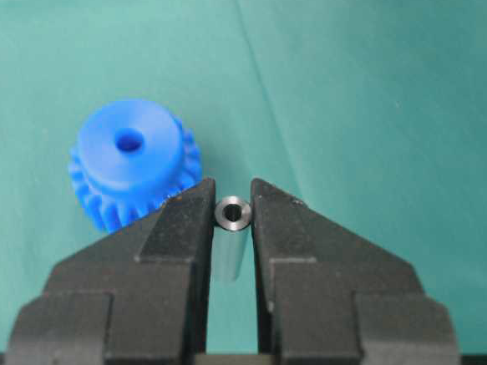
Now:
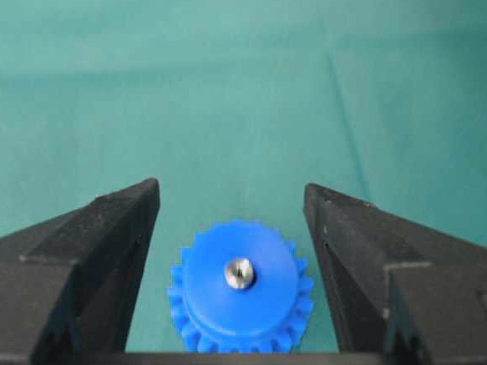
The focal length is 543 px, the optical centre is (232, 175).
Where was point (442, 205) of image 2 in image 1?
[329, 93]
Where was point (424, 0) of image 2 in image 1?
out of view
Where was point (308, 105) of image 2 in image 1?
[212, 18]
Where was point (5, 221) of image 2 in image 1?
out of view
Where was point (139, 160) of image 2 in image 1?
[58, 70]
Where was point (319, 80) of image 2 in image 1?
out of view
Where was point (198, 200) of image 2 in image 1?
[111, 100]
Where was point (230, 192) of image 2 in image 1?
[141, 91]
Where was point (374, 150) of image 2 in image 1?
[271, 52]
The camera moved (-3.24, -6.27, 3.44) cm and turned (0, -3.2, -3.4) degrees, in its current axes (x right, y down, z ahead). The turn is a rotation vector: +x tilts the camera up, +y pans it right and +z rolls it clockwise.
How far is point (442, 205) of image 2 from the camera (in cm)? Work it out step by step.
In image 1: (329, 93)
Lens distortion: small
With the camera's turn undone = (329, 93) rotated by (0, 3.2, 3.4) degrees = (365, 99)
Parallax in y = 99 - 205 = -106 px
Pixels from centre = 99 - 175 = -76 px
Depth = (focal length * move down - pixels from centre * move ahead) / parallax = (543 * (-6.27) - (-76) * 3.44) / (-106) = (-3404.61 - (-261.44)) / (-106) = -3143.17 / (-106) = 29.7 cm
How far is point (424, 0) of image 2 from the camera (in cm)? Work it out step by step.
In image 1: out of view, so can't triangulate
Depth ~ 36.9 cm
